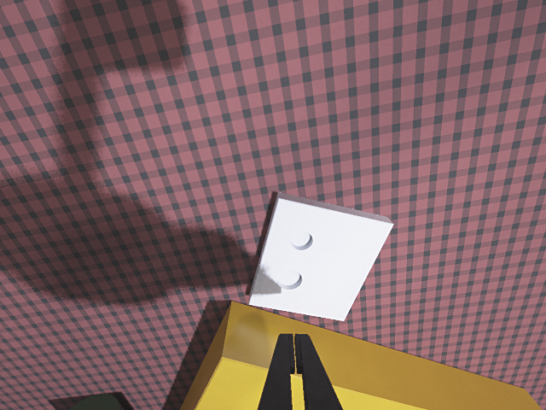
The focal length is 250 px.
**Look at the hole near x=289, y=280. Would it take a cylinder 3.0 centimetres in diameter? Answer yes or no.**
No.

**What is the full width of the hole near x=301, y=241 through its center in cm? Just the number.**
1.2

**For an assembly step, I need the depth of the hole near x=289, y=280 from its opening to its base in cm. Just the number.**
0.3

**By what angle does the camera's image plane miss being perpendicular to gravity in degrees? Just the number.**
25

